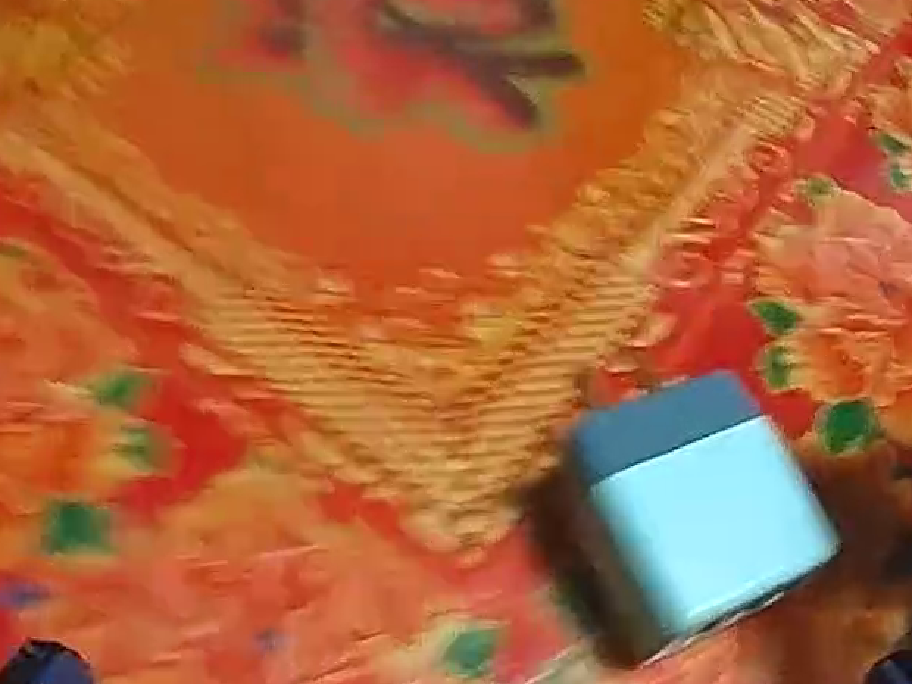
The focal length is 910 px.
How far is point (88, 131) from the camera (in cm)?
25.5
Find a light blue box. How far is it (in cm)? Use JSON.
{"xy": [702, 518], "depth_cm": 16.9}
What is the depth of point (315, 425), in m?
0.208
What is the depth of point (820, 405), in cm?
22.5
